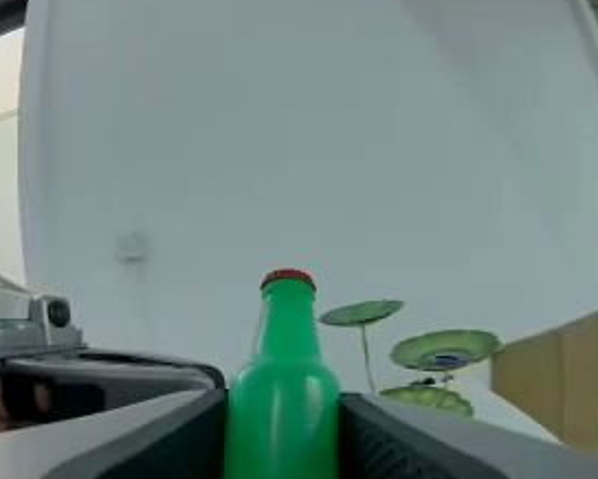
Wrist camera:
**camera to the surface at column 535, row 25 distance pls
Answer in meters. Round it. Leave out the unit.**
1.08

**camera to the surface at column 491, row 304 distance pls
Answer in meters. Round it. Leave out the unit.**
1.01

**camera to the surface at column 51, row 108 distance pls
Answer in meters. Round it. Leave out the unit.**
0.89

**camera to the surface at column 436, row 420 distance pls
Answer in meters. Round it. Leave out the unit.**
0.07

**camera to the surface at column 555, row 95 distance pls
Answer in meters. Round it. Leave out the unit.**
1.07

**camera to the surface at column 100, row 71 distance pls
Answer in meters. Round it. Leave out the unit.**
0.91

